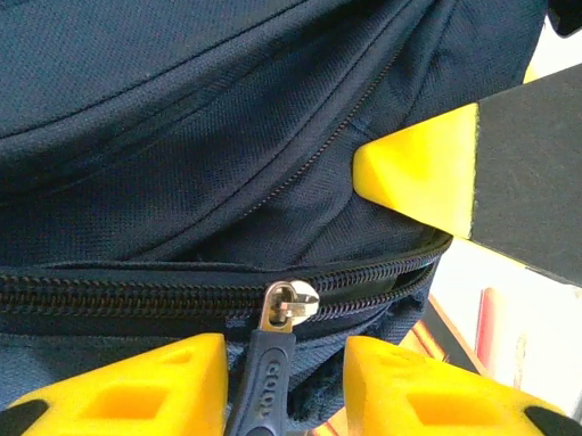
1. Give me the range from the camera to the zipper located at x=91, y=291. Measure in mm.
Somewhere near 82 mm.
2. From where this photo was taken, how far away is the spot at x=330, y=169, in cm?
13.2 cm from the camera.
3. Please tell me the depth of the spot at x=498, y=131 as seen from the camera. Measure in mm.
It's roughly 105 mm from the lens.
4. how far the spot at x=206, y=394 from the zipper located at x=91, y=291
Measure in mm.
Approximately 29 mm.
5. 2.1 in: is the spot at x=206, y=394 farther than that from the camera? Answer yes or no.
yes
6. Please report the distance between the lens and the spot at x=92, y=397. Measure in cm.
Somewhere near 6.6 cm.
